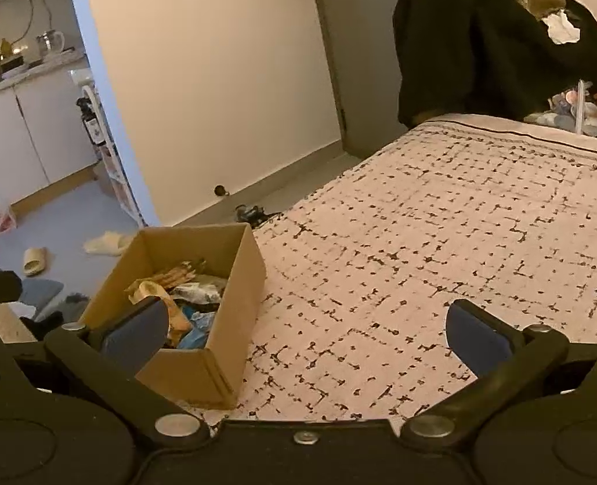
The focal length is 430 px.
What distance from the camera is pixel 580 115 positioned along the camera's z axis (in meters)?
0.707

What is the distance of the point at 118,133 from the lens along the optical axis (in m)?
1.431

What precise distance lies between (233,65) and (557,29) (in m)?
1.152

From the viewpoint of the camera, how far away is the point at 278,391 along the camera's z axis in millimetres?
410

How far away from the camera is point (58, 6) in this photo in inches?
90.01

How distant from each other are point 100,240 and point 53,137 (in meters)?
1.043

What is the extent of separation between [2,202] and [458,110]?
2.369m

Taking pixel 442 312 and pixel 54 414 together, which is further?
pixel 442 312

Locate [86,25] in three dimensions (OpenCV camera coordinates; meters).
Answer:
(-0.734, -0.718, 1.212)

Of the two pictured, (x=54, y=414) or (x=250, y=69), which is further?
(x=250, y=69)

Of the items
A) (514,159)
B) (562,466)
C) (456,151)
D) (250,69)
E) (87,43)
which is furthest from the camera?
(250,69)

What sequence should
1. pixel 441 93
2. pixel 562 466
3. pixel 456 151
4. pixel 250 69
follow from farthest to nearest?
pixel 250 69 → pixel 441 93 → pixel 456 151 → pixel 562 466

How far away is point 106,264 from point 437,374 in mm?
1470

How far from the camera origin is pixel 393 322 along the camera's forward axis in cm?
44.4

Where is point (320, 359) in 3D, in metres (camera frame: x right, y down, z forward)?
(0.022, 0.119, 0.429)

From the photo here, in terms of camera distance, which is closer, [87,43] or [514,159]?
[514,159]

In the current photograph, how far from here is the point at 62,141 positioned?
88.75 inches

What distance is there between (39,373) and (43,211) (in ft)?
8.270

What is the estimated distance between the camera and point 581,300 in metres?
0.368

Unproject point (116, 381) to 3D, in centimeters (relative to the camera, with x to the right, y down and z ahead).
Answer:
(-3.1, 2.5, 6.8)

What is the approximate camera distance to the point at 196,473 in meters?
0.050

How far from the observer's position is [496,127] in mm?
738

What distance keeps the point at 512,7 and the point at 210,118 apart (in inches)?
44.60
